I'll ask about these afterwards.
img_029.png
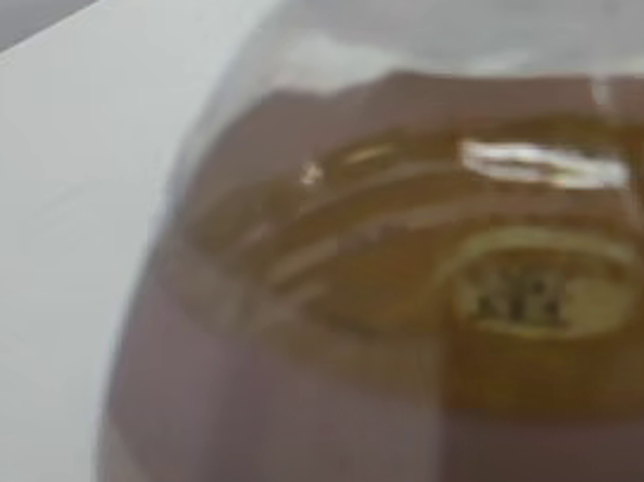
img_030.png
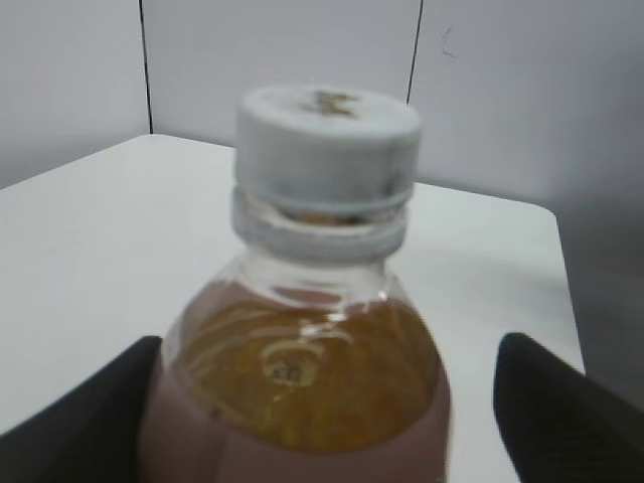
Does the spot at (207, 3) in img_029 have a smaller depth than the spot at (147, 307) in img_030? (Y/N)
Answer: N.
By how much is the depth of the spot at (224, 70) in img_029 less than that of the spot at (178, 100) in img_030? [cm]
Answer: 19.7
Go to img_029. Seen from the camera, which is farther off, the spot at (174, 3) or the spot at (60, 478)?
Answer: spot at (174, 3)
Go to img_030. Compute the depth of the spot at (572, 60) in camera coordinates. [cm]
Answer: 53.5
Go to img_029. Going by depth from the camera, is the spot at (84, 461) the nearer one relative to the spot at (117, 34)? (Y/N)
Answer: Y.
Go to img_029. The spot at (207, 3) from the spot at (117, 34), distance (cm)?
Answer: 5.1
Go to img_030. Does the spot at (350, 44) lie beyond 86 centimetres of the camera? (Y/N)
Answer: N.
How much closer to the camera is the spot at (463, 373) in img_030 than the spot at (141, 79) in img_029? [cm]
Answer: 23.2
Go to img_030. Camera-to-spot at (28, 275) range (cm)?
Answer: 39.4
